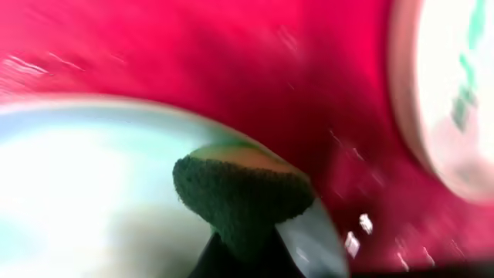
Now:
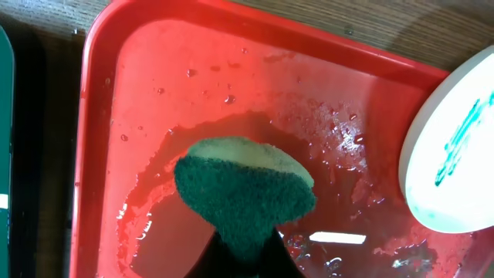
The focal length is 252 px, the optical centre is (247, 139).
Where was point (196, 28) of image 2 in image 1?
out of view
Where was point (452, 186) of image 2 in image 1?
[480, 121]
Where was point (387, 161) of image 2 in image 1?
[371, 107]
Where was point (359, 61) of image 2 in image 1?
out of view
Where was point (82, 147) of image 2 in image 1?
out of view
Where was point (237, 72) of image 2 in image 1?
out of view
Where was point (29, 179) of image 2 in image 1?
out of view
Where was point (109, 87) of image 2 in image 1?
out of view
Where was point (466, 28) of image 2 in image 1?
out of view
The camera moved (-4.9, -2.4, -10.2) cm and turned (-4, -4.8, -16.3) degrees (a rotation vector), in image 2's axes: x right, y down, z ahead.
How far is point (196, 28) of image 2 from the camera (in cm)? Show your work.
In image 1: out of view, so can't triangulate
Depth by eye ≈ 15.8 cm
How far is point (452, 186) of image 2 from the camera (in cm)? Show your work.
In image 1: (480, 121)
Lens distortion: small
Without the rotation = (480, 121) rotated by (4, 4.8, 16.3) degrees = (520, 176)
Disparity in x = 520 - 452 = 68 px
Pixels from centre = 520 - 247 = 273 px
Depth = (focal length × move right - pixels from centre × move ahead) / disparity = (252 × (-4.9) - 273 × (-10.2)) / 68 = (-1234.8 - (-2784.6)) / 68 = 1549.8 / 68 = 22.8 cm
